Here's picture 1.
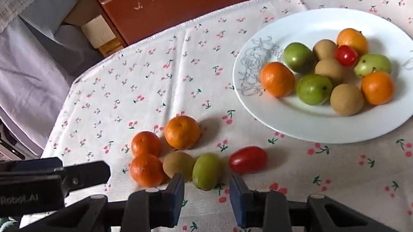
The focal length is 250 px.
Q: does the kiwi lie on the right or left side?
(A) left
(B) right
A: (B)
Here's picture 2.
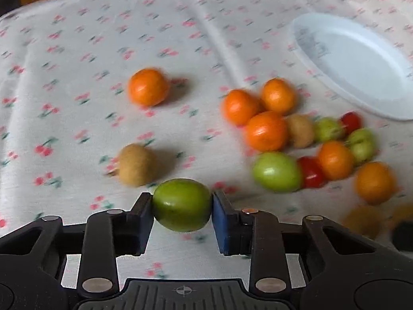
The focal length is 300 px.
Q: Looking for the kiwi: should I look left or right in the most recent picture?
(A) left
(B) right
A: (A)
